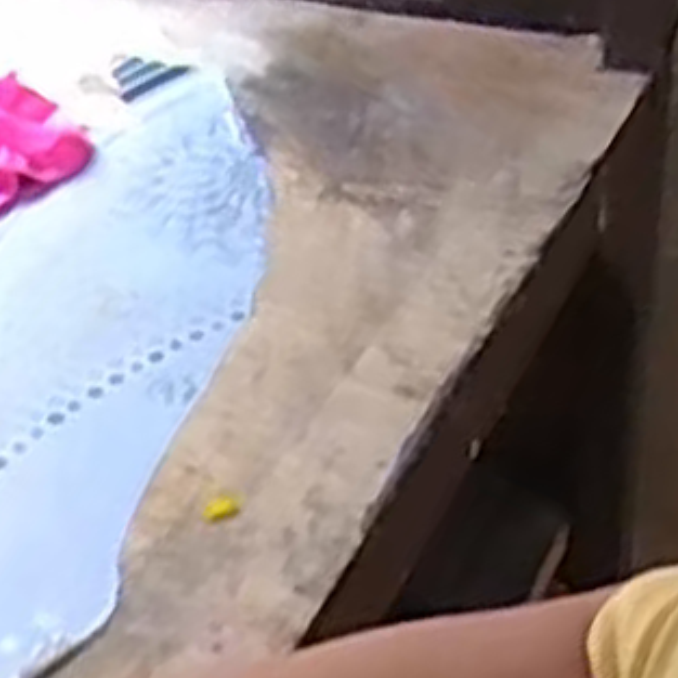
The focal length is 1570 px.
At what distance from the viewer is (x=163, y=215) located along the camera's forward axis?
662 mm

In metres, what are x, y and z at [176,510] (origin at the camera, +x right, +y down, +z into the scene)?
(-0.050, 0.052, 0.495)

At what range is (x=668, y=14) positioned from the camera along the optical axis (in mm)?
764

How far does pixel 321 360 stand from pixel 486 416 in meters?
0.066

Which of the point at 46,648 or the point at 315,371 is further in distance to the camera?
the point at 315,371

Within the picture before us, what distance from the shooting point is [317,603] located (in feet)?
1.515

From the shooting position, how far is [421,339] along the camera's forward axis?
1.876 feet

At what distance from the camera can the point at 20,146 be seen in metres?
0.683

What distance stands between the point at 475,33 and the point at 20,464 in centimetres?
37.2

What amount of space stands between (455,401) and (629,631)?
0.212m

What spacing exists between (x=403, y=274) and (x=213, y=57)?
242 millimetres

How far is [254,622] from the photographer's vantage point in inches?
17.82

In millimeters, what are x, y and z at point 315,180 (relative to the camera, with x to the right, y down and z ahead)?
(-10, -68, 676)

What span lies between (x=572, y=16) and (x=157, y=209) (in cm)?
25.5

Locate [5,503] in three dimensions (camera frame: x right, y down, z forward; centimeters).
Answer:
(-10.3, 5.0, 50.3)

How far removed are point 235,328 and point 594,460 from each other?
0.404 meters

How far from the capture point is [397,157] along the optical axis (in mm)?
695

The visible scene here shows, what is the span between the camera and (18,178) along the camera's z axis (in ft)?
2.215

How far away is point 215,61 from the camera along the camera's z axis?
0.796 meters
